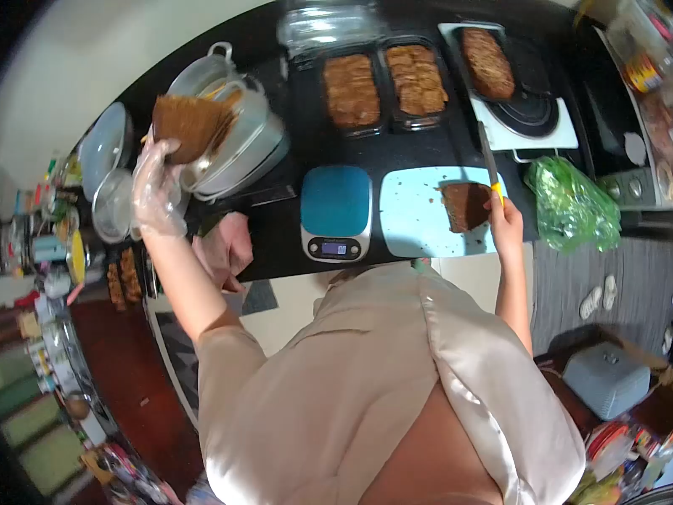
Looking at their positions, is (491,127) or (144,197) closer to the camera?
(144,197)

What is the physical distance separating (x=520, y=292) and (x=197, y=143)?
54.3 centimetres

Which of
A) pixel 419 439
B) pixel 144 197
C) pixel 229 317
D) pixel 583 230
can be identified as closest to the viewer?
pixel 419 439

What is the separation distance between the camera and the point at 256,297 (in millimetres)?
1500

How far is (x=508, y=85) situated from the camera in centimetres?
36.3

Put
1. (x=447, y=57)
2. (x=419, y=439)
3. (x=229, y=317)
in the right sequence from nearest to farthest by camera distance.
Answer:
(x=419, y=439)
(x=447, y=57)
(x=229, y=317)

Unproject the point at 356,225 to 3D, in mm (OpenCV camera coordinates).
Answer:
(42, -56, 540)

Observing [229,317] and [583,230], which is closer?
[583,230]

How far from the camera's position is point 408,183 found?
0.523 metres

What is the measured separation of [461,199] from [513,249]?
151 millimetres

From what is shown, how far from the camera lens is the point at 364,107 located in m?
0.441

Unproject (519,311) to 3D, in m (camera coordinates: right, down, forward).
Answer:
(0.296, 0.095, 0.337)

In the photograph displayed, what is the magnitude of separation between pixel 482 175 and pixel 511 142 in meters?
0.105

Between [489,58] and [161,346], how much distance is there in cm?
258.4

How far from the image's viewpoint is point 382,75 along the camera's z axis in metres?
0.433

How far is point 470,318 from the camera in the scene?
0.777 feet

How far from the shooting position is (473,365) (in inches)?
7.84

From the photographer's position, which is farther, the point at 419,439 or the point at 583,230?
the point at 583,230

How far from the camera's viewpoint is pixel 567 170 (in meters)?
0.355

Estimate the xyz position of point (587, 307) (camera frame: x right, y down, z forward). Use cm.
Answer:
(165.1, 36.1, 107.4)

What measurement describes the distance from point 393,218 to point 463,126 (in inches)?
10.64

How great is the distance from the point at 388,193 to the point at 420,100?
211 mm

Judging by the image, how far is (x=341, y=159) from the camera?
0.549 metres
